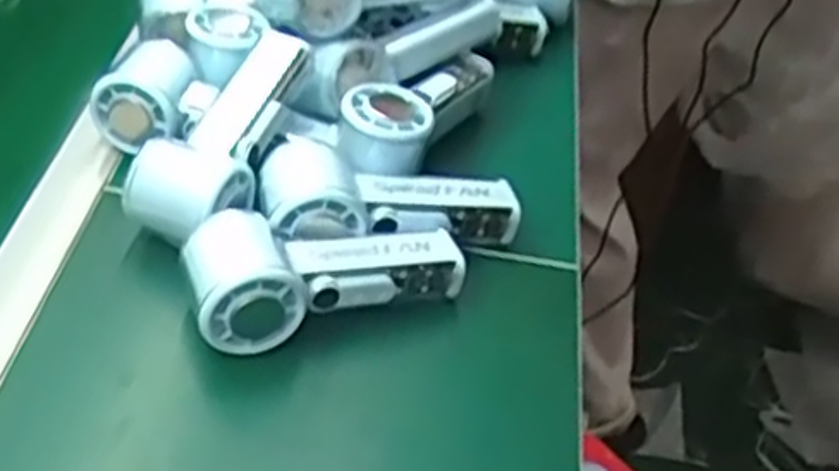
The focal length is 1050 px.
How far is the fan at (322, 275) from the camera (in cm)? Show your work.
Edges: (196, 318), (463, 256)
Real span ≈ 14.9 cm
Span in the image = sqrt((463 - 196)^2 + (318 - 256)^2) = 274 px
Distance = focal length * real span / span in the image = 1050 * 14.9 / 274 = 57.1 cm
